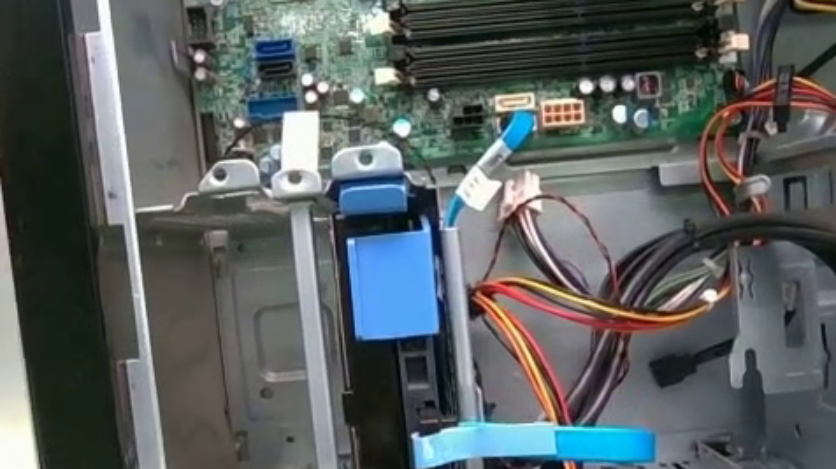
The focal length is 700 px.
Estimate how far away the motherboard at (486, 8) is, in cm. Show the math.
Physical size ≈ 23.2 cm
Edges: (187, 8), (722, 8)
Apparent size = 722 − 187 = 535 px
Distance = focal length × physical size ÷ apparent size = 700 × 23.2 ÷ 535 = 30.4 cm
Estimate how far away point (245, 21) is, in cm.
30.4
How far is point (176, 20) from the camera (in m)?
0.293
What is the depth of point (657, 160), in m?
0.321
